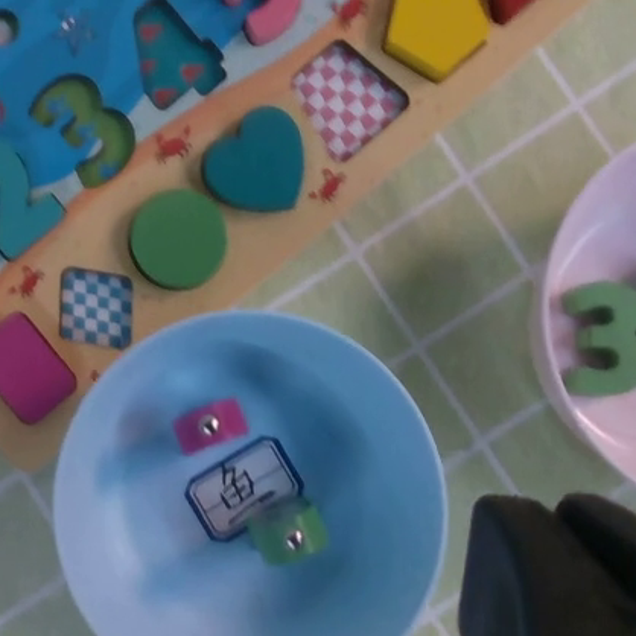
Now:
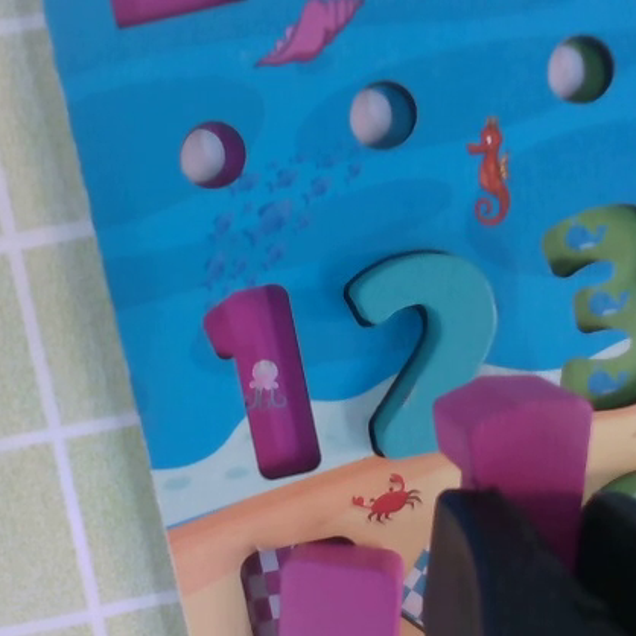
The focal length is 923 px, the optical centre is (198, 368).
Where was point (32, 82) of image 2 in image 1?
out of view
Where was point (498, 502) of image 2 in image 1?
on the gripper
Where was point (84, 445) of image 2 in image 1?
out of view
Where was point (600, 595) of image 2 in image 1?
on the gripper
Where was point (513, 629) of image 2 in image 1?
on the gripper
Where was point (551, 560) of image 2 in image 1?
on the gripper
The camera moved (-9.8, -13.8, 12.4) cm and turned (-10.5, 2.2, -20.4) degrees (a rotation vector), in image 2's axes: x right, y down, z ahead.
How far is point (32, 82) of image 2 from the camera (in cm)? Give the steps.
In image 1: out of view, so can't triangulate
Depth by eye ≈ 19.8 cm
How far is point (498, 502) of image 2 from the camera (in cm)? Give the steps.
In image 1: it moves with the camera, so can't triangulate
Depth by eye ≈ 10.9 cm
